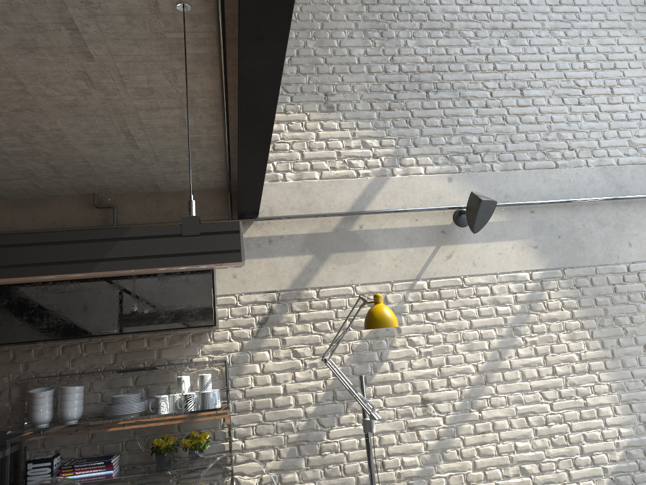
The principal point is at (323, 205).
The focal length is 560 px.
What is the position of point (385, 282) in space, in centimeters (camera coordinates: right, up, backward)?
(45, -55, -402)

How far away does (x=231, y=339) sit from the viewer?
3765mm

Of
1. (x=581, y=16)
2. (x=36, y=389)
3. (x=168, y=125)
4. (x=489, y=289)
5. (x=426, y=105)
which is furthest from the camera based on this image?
(x=581, y=16)

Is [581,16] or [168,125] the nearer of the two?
[168,125]

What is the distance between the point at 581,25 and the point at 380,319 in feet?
10.9

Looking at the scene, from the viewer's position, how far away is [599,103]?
15.2 ft

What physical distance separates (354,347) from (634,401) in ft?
6.96

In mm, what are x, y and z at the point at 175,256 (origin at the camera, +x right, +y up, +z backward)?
(-413, -140, -1566)

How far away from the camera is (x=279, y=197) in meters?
4.04

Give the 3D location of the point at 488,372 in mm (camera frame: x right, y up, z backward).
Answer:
(1180, -1187, -3978)

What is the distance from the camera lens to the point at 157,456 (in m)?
3.36

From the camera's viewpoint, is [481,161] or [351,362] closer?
[351,362]

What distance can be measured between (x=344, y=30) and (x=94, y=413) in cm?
328

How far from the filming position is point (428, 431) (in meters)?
3.81

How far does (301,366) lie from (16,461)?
1810 millimetres

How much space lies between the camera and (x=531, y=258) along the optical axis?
13.8 ft

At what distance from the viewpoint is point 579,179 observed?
4440 mm

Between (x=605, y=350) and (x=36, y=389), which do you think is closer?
(x=36, y=389)

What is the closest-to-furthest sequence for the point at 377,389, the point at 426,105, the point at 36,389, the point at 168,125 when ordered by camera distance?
the point at 168,125
the point at 36,389
the point at 377,389
the point at 426,105

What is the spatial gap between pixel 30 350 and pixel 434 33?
12.3 ft

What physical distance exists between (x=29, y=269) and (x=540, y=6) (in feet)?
15.1

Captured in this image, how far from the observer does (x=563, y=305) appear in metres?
4.17

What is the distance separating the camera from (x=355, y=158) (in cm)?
420
